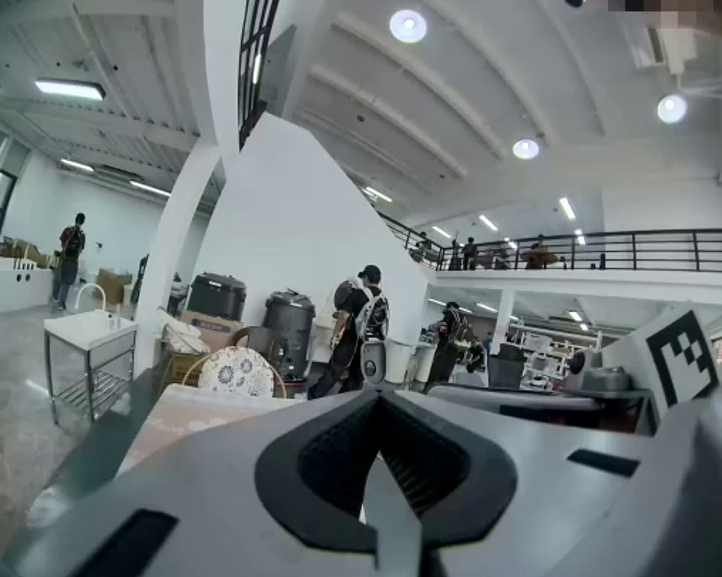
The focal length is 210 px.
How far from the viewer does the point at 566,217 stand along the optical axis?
5098 millimetres

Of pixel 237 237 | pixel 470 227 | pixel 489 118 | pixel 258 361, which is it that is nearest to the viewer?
pixel 258 361

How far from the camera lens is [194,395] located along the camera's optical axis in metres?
0.69

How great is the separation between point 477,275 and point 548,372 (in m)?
2.80

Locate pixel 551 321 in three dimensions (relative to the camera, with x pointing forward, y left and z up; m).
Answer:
(6.462, -7.250, -1.266)

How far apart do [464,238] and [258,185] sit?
8.35 metres

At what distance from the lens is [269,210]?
9.237 feet

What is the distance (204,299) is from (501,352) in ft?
10.11

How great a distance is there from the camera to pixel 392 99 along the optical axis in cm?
425.3

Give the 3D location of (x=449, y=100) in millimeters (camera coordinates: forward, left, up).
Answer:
(3666, -1925, 4230)

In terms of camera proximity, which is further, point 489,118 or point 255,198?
point 489,118

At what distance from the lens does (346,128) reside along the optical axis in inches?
213.48

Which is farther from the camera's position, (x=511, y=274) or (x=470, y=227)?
(x=470, y=227)

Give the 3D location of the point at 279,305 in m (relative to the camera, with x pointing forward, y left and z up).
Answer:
(2.288, 0.891, -0.187)

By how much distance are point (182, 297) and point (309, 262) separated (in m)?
2.12

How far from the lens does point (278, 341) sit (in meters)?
2.12

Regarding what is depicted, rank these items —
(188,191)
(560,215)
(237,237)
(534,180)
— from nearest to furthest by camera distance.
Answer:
(188,191) < (237,237) < (534,180) < (560,215)

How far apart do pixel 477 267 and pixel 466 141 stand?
361.9cm

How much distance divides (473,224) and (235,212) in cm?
791.4

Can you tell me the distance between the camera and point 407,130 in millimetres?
4853

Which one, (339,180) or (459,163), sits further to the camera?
(459,163)

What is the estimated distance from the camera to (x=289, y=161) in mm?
2891

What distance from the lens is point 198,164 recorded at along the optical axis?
1.65 meters
